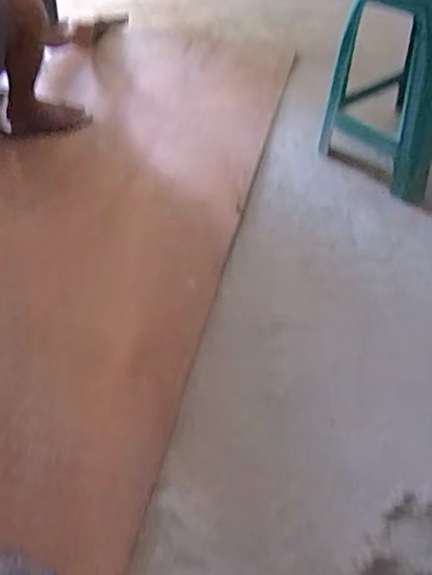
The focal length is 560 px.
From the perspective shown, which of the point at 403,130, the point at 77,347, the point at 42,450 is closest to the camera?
the point at 42,450

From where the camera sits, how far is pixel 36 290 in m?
1.211

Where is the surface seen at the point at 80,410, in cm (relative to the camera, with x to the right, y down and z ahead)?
(-22.8, 20.4, 96.0)

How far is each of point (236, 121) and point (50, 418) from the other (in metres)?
1.165

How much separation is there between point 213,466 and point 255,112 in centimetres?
123.5

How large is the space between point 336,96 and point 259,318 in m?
0.673

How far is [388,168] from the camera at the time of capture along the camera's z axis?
4.463ft

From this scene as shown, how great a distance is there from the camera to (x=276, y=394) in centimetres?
100.0

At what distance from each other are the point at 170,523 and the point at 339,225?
751 mm

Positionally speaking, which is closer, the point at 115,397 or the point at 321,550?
the point at 321,550

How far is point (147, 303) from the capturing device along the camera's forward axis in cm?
116.1

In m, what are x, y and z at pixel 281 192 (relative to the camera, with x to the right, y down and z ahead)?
(0.163, -0.240, 1.386)

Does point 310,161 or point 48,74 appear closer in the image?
point 310,161

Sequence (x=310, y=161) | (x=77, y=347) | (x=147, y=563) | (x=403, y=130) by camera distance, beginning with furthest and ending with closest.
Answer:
1. (x=310, y=161)
2. (x=403, y=130)
3. (x=77, y=347)
4. (x=147, y=563)

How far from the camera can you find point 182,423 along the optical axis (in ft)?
3.097

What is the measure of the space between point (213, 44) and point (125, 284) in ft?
3.933

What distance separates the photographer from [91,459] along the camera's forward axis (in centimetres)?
89.5

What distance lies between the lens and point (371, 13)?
1.292 meters

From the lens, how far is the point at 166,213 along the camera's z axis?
1387 millimetres

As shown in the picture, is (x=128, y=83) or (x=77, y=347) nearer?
(x=77, y=347)

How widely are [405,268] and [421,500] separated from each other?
0.494m

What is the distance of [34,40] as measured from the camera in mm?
1464

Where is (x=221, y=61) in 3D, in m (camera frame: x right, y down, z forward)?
(0.019, -0.819, 1.954)
